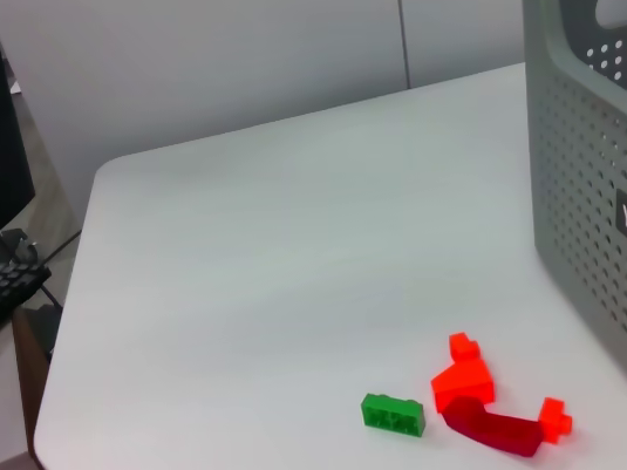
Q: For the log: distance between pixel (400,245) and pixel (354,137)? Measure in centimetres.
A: About 19.5 cm
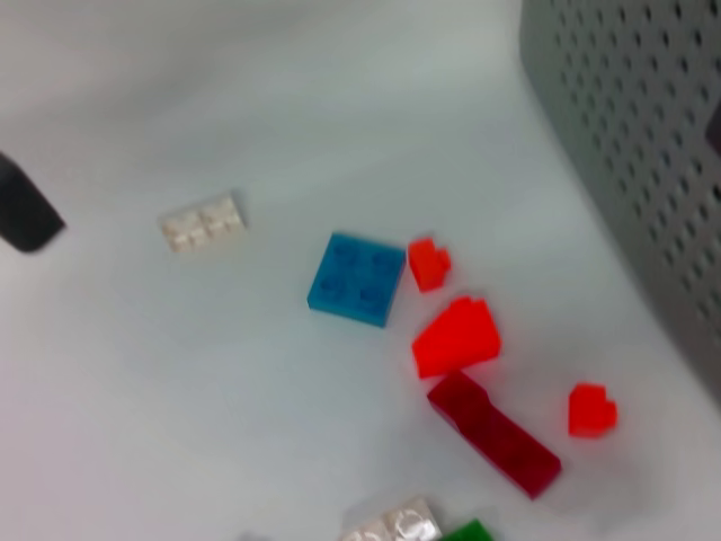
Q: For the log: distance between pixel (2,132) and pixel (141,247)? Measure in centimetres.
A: About 9.8 cm
